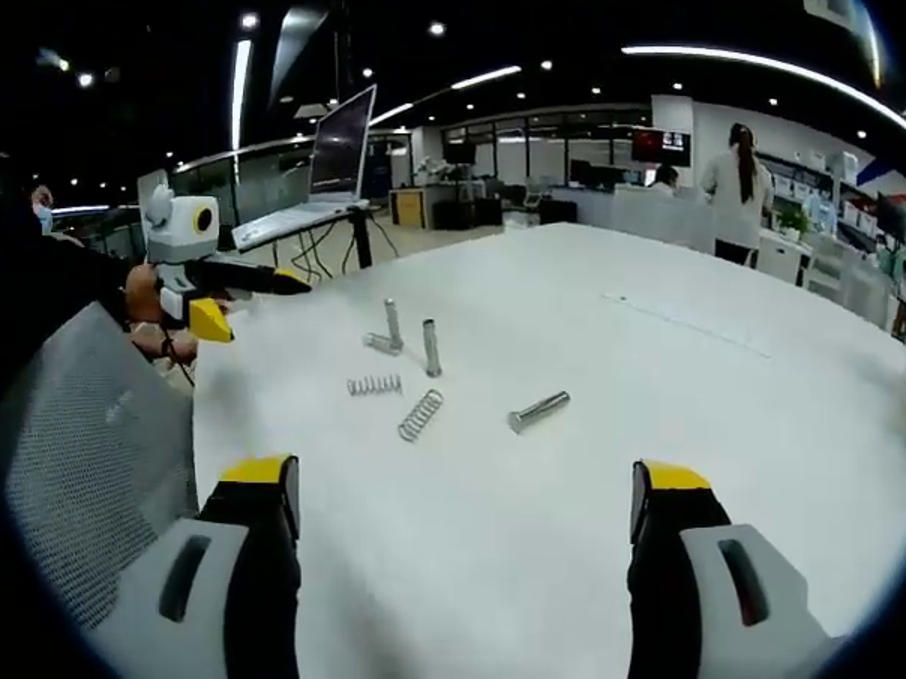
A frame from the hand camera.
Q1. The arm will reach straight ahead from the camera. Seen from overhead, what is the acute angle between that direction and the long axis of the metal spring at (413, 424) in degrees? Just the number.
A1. 30

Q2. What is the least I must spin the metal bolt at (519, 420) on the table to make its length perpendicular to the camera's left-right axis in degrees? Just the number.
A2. 72

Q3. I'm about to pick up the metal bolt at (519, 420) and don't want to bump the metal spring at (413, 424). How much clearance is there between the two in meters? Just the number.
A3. 0.064

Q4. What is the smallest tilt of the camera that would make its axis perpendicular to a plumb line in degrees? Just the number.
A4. 29

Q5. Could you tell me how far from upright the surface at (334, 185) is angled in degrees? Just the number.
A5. 11

